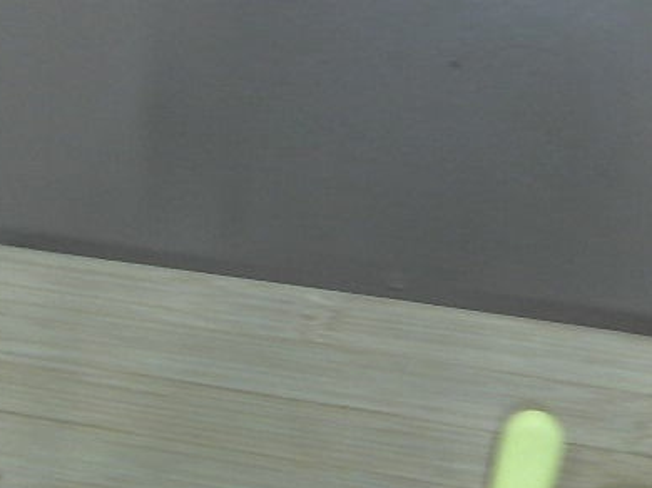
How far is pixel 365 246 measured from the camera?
12.59 inches

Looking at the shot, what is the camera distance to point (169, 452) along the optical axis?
311 mm

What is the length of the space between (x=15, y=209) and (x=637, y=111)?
0.868ft

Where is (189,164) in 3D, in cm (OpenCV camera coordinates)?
(-5.8, -3.4, 32.9)

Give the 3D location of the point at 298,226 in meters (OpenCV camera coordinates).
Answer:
(-0.011, -0.007, 0.323)

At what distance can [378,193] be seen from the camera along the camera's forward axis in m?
0.320

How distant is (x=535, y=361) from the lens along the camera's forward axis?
29.5 cm

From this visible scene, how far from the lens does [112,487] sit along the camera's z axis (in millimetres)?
313

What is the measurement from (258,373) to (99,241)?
9.0 cm

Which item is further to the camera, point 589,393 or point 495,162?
point 495,162

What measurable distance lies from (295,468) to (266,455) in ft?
0.040

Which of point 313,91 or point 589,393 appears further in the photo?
point 313,91

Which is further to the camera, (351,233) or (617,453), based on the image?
(351,233)

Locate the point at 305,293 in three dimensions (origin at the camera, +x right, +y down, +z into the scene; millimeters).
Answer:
(-8, 19, 307)

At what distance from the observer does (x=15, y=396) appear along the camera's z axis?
319mm

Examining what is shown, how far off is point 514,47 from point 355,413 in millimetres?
161

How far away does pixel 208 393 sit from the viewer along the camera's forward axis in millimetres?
310

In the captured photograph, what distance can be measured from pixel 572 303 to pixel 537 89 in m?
0.088

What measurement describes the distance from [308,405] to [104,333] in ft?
0.283

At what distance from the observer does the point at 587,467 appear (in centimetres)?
29.3

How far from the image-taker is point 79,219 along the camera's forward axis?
0.334m
